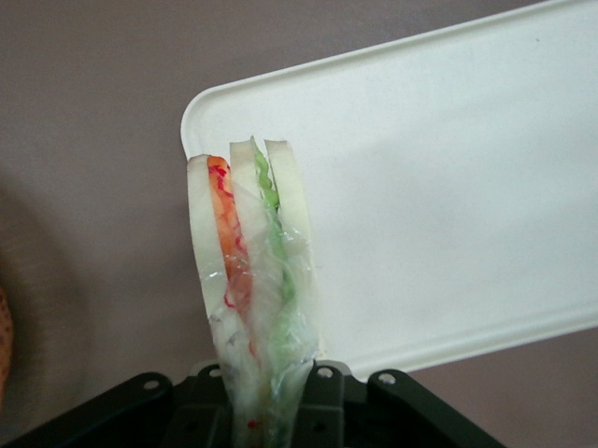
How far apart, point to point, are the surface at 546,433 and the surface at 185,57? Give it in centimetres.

46.2 cm

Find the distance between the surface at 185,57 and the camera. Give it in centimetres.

27.5 cm

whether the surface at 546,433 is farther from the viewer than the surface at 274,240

yes

